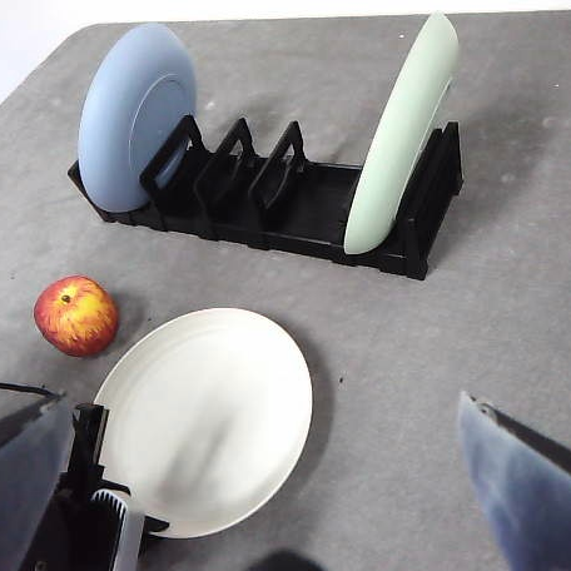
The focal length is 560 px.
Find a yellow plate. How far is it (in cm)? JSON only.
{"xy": [205, 420], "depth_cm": 48.2}
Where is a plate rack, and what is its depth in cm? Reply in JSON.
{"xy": [281, 208], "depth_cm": 59.5}
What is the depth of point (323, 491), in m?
0.419
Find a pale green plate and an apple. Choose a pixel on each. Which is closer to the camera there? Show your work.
Pale green plate: pixel (407, 133), depth ~ 38.1 cm
Apple: pixel (78, 314), depth ~ 52.2 cm
Depths: 38.1 < 52.2
Answer: pale green plate
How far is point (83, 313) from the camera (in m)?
0.524
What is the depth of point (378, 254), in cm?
50.1
